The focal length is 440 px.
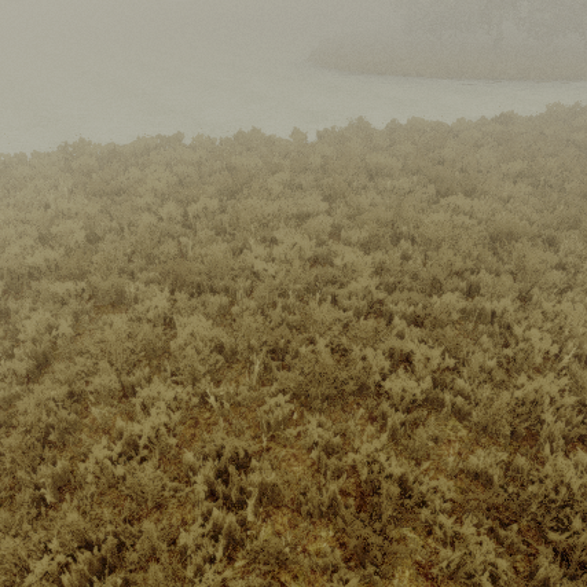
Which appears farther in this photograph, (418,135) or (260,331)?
(418,135)

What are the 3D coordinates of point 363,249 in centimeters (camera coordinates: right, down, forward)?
(129, -78, 836)

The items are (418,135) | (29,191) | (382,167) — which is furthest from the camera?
(418,135)

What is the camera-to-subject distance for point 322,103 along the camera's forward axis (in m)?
23.3

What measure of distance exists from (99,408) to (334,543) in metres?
3.10

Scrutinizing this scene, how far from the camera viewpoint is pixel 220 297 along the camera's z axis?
6.62m

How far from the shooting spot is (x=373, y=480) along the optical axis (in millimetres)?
4055

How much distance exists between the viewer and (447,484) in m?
3.97

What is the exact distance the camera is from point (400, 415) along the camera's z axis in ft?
15.4

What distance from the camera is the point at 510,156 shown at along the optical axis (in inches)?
499

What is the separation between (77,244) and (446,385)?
22.0ft

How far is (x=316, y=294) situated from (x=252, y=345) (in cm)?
135

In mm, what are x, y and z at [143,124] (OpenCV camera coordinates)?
(-6474, -7166, 19477)

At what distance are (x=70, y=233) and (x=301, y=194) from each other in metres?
5.41

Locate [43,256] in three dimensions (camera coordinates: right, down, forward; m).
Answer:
(-4.12, -0.59, 7.15)

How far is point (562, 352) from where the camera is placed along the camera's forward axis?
5.80m

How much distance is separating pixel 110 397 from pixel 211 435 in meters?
1.35

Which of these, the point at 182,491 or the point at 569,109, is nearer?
the point at 182,491

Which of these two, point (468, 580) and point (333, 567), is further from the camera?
point (333, 567)

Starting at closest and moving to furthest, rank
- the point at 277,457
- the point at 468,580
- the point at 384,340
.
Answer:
the point at 468,580 < the point at 277,457 < the point at 384,340

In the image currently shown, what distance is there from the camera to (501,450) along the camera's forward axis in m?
4.54

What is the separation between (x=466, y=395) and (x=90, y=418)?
4425mm
